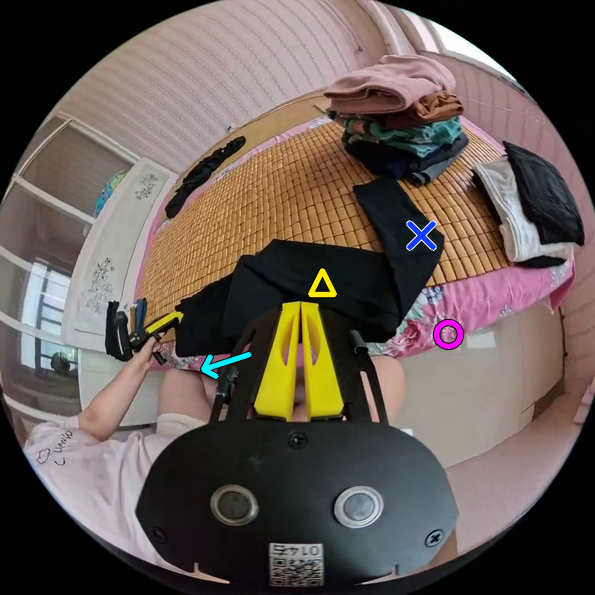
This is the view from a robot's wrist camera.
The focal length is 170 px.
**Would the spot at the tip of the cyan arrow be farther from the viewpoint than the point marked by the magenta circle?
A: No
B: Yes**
B

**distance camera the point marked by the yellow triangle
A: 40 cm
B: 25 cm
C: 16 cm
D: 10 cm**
A

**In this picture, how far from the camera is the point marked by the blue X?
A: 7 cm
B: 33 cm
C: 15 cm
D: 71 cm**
B

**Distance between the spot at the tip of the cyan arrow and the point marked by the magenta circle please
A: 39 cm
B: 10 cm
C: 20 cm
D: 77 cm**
D

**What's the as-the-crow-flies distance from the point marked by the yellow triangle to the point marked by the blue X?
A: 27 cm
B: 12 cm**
A

